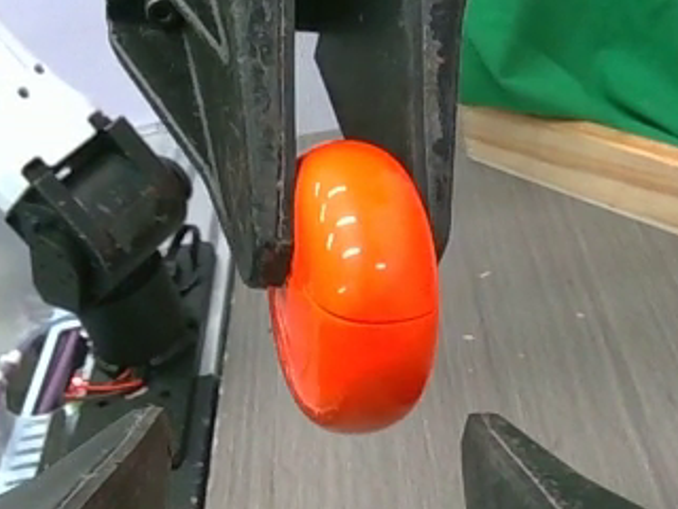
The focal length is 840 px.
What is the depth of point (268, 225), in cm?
13.2
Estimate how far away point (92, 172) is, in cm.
43.0
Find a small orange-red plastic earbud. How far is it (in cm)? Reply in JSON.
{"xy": [359, 302], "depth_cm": 12.1}
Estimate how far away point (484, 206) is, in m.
0.58
